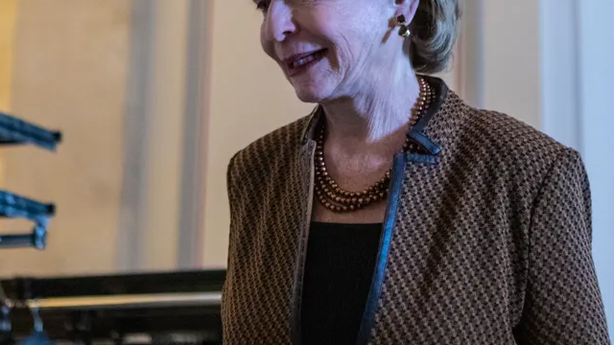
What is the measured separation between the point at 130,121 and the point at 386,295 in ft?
5.99

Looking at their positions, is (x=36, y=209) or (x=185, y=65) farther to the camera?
(x=185, y=65)

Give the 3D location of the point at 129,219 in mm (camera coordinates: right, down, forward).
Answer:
(-470, 125, 3304)

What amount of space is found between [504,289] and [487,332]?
0.06 m

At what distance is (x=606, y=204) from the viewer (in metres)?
2.64

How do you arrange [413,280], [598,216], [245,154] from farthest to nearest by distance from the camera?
[598,216] > [245,154] > [413,280]

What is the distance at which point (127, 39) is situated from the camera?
341cm

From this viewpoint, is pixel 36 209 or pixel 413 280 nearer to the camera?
pixel 413 280

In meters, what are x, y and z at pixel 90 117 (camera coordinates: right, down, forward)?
(-0.59, -0.15, 3.41)

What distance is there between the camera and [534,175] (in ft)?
5.52

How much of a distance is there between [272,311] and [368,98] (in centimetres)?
34

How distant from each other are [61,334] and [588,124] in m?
1.34

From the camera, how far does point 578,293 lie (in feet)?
5.41

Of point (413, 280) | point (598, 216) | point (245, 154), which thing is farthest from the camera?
point (598, 216)

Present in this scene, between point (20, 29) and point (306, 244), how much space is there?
2.09m

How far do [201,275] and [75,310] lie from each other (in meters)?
0.36

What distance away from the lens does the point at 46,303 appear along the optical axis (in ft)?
11.0

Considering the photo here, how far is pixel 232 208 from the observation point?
6.41ft

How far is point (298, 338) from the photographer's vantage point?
1.67 metres

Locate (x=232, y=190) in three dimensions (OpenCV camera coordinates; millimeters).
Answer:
(-117, 28, 1955)

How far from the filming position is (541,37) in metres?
2.68

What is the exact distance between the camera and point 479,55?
2.75m

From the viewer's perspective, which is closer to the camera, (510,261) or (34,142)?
(510,261)
